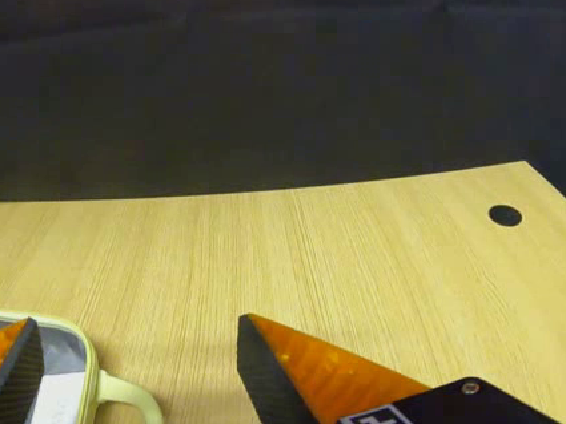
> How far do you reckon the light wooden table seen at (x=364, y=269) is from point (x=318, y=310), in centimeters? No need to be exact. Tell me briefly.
Somewhere around 9 cm.
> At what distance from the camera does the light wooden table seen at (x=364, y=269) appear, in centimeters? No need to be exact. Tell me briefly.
Around 52 cm.
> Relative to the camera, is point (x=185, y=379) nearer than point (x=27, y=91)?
Yes
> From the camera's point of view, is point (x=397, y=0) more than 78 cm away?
No
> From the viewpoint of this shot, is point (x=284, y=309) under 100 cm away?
Yes
